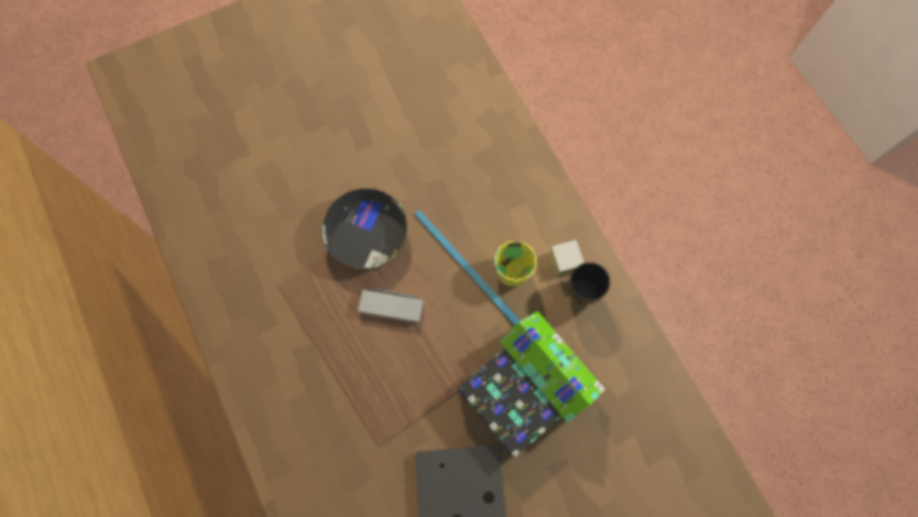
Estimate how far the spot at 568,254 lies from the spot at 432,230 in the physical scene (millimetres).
235 millimetres
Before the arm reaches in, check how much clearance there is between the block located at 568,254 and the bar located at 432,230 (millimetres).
100 millimetres
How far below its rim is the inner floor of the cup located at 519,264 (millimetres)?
59 millimetres
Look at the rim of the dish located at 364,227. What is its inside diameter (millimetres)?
141 millimetres
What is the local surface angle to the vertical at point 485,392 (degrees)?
90°
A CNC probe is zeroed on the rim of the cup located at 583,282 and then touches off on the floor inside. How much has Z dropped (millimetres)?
61 millimetres
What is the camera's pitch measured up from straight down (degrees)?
18°
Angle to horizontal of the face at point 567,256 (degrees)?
0°
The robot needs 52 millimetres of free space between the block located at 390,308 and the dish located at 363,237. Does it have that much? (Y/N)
N
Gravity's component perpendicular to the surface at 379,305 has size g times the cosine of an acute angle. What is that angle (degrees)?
1°
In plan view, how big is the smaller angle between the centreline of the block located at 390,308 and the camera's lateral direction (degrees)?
10°
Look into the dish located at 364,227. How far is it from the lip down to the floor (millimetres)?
31 millimetres
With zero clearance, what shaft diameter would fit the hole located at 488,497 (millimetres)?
19 millimetres
